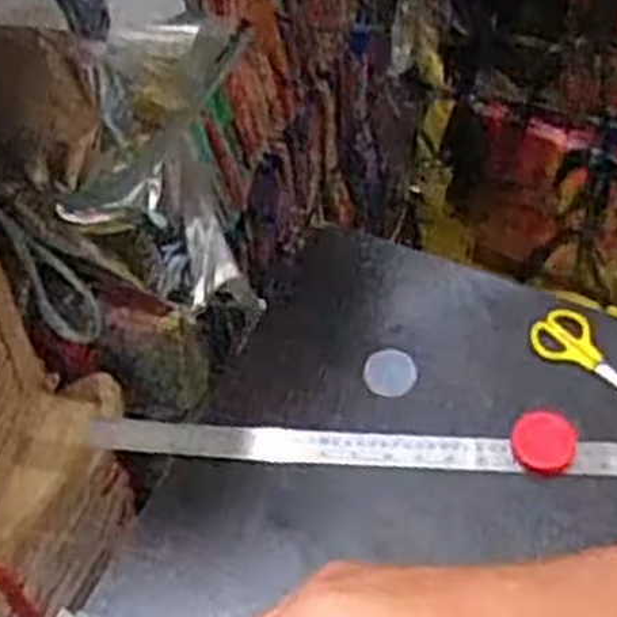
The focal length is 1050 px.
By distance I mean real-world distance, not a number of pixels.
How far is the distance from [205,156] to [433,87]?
2.079ft

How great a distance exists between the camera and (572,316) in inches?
36.65

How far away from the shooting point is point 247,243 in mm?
1101

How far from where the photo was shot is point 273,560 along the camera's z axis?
0.860 metres

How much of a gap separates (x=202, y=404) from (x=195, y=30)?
1.481 ft

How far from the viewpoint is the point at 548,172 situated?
1.603 meters

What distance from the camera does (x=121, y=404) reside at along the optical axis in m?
1.074

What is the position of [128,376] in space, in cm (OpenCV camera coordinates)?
(-17.8, 6.5, 106.4)

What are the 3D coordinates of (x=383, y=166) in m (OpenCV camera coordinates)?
(0.106, -0.203, 1.473)

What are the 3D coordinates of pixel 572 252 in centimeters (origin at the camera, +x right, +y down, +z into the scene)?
(43.9, -9.3, 171.9)

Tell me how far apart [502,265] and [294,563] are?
105.4 cm

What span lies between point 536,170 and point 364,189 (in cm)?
32.2

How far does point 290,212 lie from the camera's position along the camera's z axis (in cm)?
119.8

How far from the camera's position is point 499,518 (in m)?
0.860

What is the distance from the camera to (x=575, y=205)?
163.9cm

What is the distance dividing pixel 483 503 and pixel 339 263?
26.5cm

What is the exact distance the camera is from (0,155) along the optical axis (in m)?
0.881

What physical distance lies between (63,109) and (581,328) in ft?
1.568
